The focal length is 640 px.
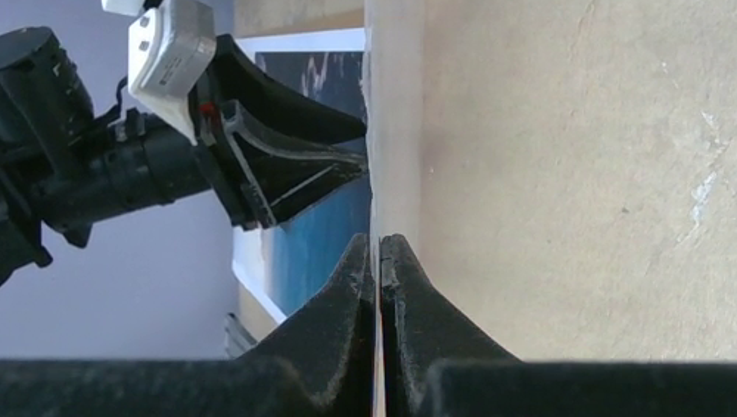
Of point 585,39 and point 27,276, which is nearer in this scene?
point 585,39

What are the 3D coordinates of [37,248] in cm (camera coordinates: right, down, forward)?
(-19.4, 2.3, 37.9)

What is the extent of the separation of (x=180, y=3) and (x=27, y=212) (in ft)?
0.515

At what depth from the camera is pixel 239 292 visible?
863 mm

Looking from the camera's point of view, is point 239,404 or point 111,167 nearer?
point 239,404

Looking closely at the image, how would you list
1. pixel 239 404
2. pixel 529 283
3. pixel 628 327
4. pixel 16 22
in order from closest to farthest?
pixel 239 404 → pixel 628 327 → pixel 529 283 → pixel 16 22

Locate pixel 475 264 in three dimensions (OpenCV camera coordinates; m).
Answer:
(0.060, 0.031, 0.360)

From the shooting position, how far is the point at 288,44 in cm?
61.0

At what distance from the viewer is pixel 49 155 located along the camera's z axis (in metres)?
0.361

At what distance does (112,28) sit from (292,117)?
487 mm

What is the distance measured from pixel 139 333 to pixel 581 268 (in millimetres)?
703

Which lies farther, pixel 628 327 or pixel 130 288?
pixel 130 288

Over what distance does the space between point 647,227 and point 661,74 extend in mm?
60

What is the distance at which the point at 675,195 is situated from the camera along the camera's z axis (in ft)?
0.781

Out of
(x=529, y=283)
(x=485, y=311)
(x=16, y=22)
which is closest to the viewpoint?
(x=529, y=283)

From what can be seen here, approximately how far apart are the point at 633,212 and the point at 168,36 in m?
0.227

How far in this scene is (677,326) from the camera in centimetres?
24.1

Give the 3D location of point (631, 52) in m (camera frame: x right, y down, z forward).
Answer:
(0.106, -0.063, 0.251)

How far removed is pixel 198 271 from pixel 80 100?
0.531 m

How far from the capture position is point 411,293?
0.339 ft

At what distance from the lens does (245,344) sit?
831 mm

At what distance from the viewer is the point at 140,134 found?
373mm

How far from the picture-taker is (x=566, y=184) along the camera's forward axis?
0.290 m
